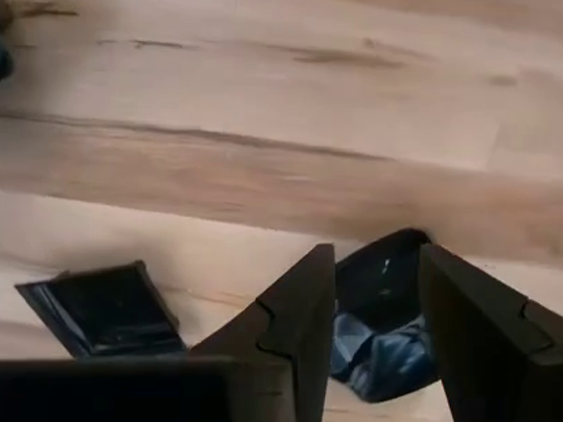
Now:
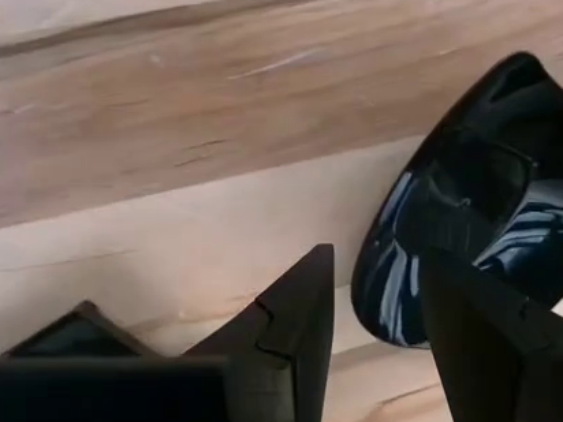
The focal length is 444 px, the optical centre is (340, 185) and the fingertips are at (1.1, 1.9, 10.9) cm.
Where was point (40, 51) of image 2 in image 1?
[173, 134]
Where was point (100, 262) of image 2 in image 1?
[157, 243]
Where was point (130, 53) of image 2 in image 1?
[217, 149]
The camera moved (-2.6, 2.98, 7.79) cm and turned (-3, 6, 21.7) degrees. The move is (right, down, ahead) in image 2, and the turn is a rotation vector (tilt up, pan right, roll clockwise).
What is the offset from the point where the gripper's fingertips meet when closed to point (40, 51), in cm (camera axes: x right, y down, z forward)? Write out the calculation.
Same point in image 1: (173, 134)
Lens distortion: small
With the camera's turn undone = (173, 134) rotated by (3, -6, -21.7) degrees = (106, 186)
Disparity in y = 186 − 51 = 135 px
Pixels from centre = 186 − 185 = 1 px
Depth = (focal length × move down − pixels from centre × move ahead) ÷ disparity = (444 × 2.98 − 1 × 7.79) ÷ 135 = (1323.12 − 7.79) ÷ 135 = 1315.33 ÷ 135 = 9.7 cm
Right of the camera = (x − centre x) × depth ÷ focal length = (40 − 340) × 9.7 ÷ 444 = -6.6 cm
Down from the camera = (y − centre y) × depth ÷ focal length = (51 − 185) × 9.7 ÷ 444 = -2.9 cm
Offset = (right, down, depth) − fingertips = (-6.6, -2.9, 9.7) − (1.1, 1.9, 10.9) = (-7.7, -4.8, -1.2) cm
Would the fingertips close on that exact spot? no
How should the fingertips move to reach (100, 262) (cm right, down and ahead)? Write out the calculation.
Same point in image 1: (157, 243)
Lens distortion: small
With the camera's turn undone = (157, 243) rotated by (3, -6, -21.7) degrees = (135, 297)
Disparity in x = 135 − 100 = 35 px
Pixels from centre = 135 − 340 = -205 px
Depth = (focal length × move right − pixels from centre × move ahead) ÷ disparity = (444 × (-2.6) − (-205) × 7.79) ÷ 35 = (-1154.4 − (-1596.95)) ÷ 35 = 442.55 ÷ 35 = 12.6 cm
Right of the camera = (x − centre x) × depth ÷ focal length = (100 − 340) × 12.6 ÷ 444 = -6.8 cm
Down from the camera = (y − centre y) × depth ÷ focal length = (262 − 185) × 12.6 ÷ 444 = 2.2 cm
Offset = (right, down, depth) − fingertips = (-6.8, 2.2, 12.6) − (1.1, 1.9, 10.9) = (-7.9, 0.3, 1.7) cm
Would the fingertips close on that exact spot? no
